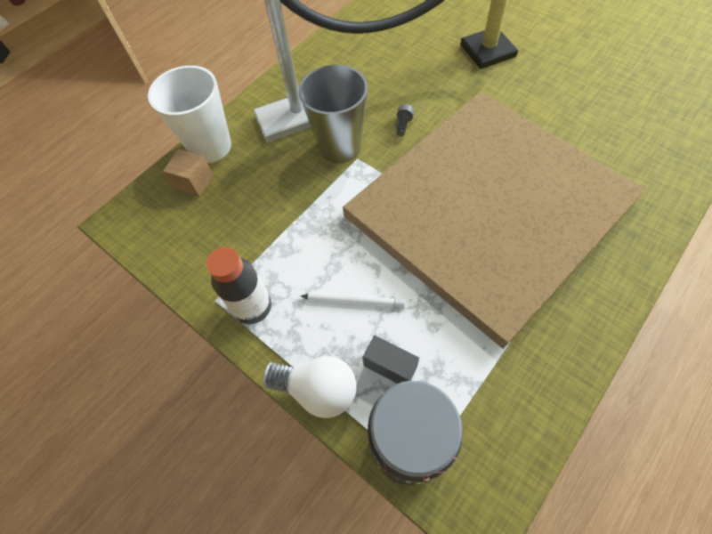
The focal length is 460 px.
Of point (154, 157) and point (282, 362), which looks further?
point (154, 157)

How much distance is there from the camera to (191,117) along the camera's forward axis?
52.8cm

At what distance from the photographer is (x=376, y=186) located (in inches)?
21.62

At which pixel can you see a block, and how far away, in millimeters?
(390, 360), 436 millimeters

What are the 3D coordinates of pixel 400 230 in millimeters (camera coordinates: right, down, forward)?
(50, -42, 519)

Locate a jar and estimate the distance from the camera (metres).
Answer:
(414, 432), 0.330 metres

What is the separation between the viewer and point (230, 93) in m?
1.540

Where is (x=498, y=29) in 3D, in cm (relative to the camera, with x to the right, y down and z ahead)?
(20.0, -33.3, 64.0)

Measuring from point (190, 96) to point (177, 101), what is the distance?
0.018 meters

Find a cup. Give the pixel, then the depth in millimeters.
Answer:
(335, 97), 577 millimeters

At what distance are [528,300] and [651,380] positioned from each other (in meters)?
0.784

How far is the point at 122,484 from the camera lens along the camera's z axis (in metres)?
0.998

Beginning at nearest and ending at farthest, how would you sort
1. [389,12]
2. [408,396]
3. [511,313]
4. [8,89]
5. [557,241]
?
[408,396] → [511,313] → [557,241] → [389,12] → [8,89]

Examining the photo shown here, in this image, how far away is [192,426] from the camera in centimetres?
104.6

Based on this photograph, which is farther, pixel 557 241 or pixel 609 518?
pixel 609 518

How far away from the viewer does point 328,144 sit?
0.563m

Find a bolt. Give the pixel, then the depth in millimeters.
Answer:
(403, 118), 607 millimeters

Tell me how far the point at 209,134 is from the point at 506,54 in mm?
434

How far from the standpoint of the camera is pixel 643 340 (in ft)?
3.542

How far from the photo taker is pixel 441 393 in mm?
342

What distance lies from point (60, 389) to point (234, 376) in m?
0.426
